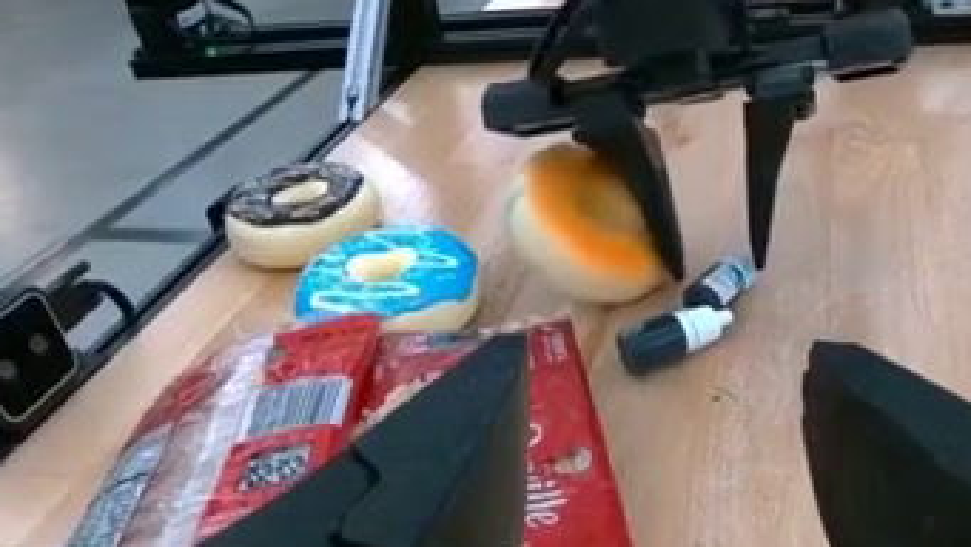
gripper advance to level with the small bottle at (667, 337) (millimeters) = 229
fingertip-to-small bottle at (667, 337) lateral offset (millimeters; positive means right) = +26
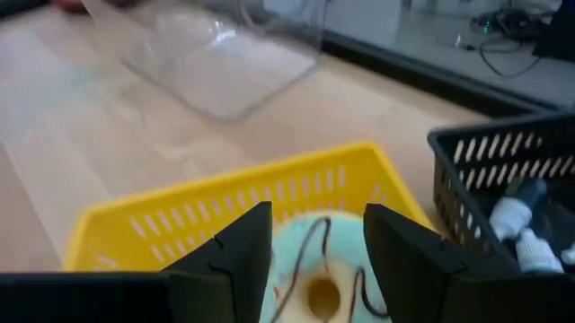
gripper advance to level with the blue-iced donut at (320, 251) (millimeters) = 15
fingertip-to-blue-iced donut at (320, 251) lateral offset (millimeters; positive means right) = +4
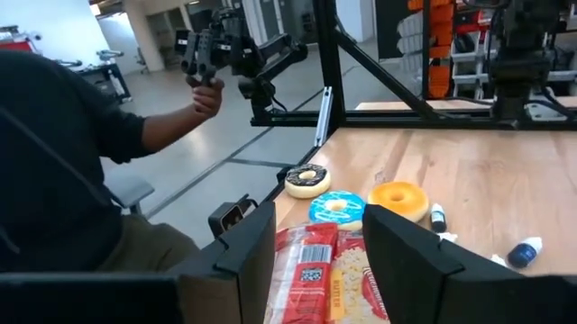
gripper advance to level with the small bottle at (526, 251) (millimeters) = 161
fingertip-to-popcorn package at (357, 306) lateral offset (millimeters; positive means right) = +54
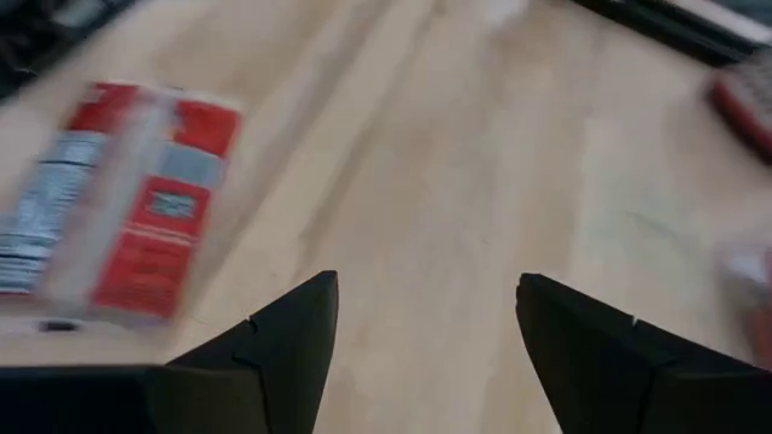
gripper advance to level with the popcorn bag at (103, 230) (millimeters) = 127
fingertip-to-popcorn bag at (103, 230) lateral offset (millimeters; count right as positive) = -189
